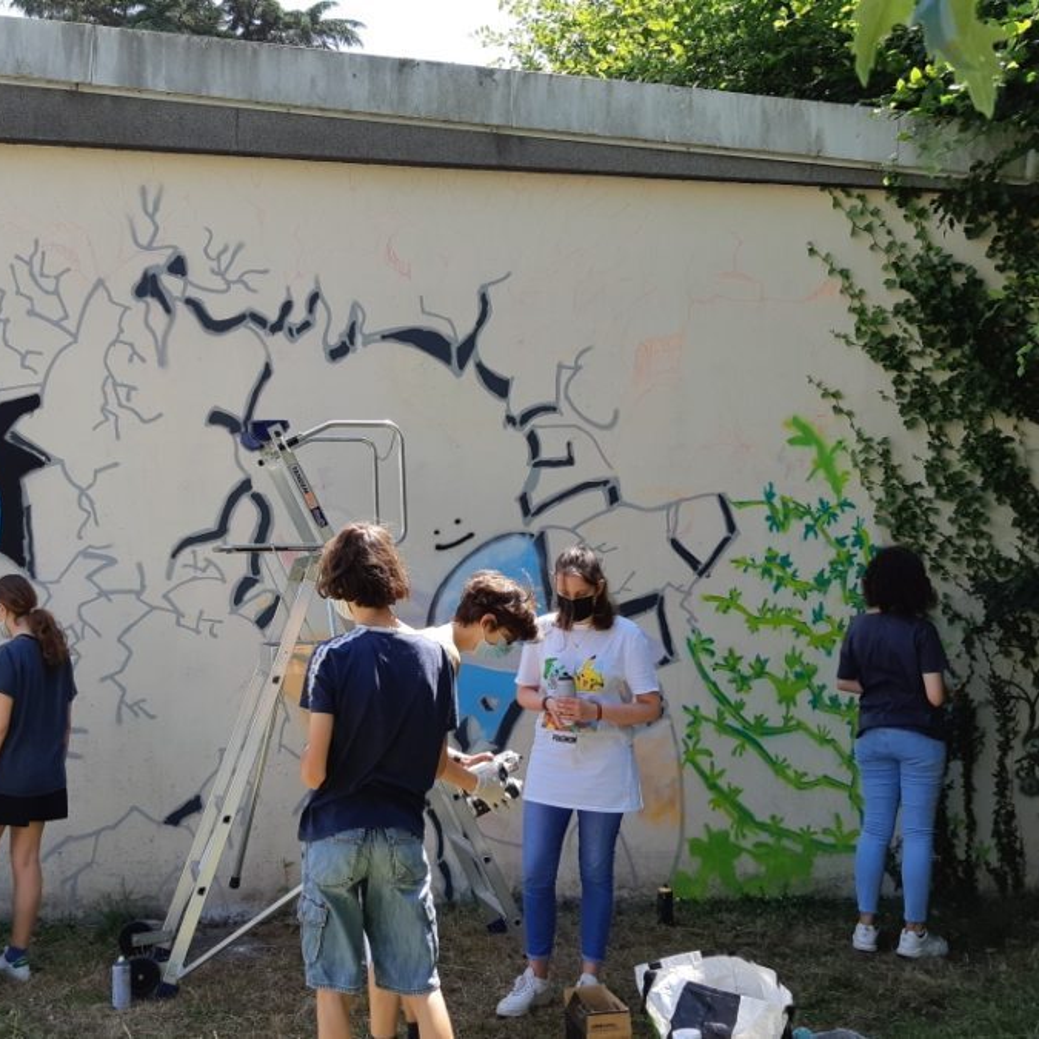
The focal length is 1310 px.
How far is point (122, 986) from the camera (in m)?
4.695
